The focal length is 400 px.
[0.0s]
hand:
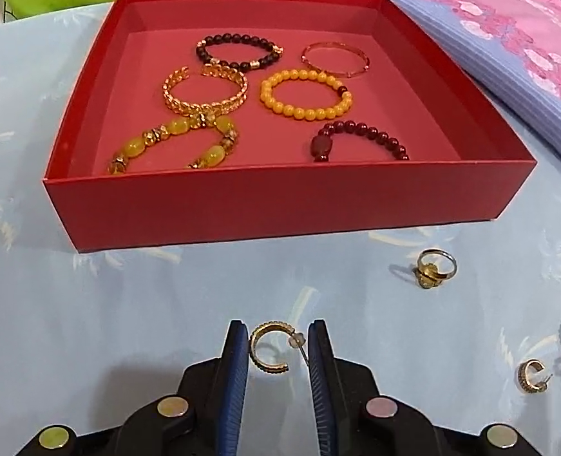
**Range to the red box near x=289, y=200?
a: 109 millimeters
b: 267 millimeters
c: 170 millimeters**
c

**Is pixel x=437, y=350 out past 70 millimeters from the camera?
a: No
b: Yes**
b

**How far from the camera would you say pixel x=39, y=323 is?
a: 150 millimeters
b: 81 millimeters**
a

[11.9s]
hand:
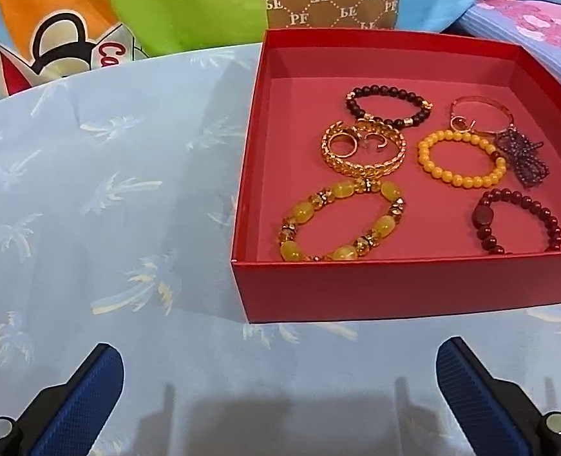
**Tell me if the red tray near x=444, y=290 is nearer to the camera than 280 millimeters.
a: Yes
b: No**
a

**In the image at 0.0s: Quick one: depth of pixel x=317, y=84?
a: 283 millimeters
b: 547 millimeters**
a

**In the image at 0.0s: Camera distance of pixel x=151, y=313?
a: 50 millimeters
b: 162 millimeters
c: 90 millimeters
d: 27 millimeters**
b

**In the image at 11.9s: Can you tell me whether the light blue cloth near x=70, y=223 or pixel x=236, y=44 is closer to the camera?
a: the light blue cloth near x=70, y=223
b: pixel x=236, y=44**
a

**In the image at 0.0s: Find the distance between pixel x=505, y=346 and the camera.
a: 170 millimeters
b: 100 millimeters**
a

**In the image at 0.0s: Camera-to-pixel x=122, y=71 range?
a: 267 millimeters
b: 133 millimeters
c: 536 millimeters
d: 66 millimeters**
a

